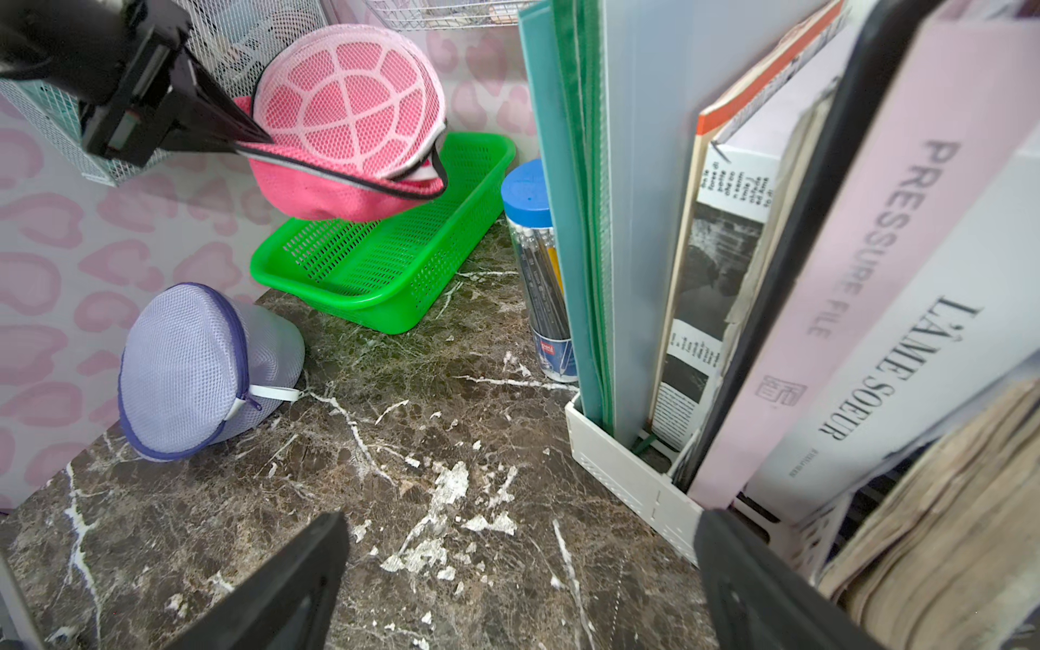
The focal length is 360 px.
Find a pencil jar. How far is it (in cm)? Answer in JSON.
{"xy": [525, 197], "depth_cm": 25.9}
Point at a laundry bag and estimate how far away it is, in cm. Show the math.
Pixel: (211, 369)
Edge pixels: (169, 288), (235, 435)
Size in the image = √((235 − 169)² + (435 − 288)²) = 161 px
Real size ≈ 16.7 cm
Distance from the camera = focal length × real size ÷ size in the image = 360 × 16.7 ÷ 161 = 37.3 cm
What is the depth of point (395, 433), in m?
0.397
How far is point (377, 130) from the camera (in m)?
0.336
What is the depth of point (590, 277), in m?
0.184
